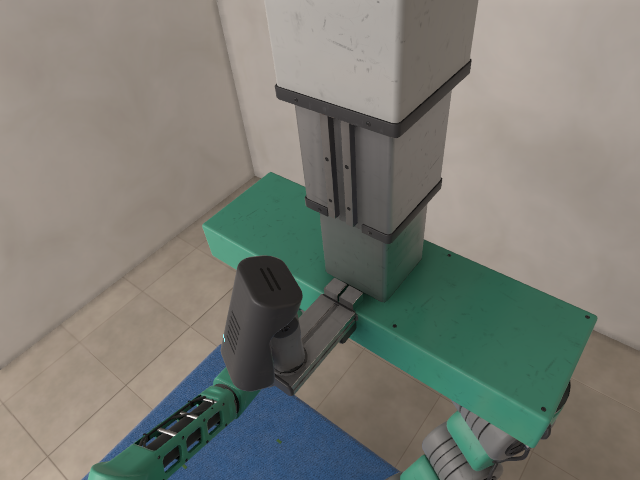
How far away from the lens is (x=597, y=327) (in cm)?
231.9

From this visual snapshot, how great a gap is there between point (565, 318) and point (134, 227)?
257.3cm

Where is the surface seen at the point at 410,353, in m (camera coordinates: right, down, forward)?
(0.121, 0.151, 0.634)

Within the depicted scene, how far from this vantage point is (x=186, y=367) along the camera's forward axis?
7.801 feet

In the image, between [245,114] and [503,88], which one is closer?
[503,88]

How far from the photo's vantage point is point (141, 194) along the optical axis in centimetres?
272.1

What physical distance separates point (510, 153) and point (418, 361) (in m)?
1.65

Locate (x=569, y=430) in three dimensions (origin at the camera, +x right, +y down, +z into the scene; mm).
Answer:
(1058, 808, 2015)

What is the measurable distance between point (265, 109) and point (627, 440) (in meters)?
2.48

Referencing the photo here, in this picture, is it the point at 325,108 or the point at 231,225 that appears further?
the point at 231,225

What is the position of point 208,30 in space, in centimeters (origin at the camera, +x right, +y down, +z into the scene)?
(-61.9, -116.3, 263.9)

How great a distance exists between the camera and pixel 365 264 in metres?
0.64

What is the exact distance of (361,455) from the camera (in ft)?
4.31

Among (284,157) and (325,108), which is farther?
(284,157)

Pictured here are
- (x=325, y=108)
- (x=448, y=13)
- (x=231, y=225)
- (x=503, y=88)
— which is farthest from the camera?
(x=503, y=88)

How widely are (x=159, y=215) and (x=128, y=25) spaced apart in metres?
1.07

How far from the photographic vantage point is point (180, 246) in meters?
2.99

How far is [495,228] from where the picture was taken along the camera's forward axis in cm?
234.3

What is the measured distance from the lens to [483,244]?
2458 millimetres

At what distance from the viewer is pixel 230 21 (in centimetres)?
263.3

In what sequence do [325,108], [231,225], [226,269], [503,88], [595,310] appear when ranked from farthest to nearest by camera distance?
[226,269]
[595,310]
[503,88]
[231,225]
[325,108]

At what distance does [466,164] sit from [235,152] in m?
1.60

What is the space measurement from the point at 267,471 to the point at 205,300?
1484 millimetres
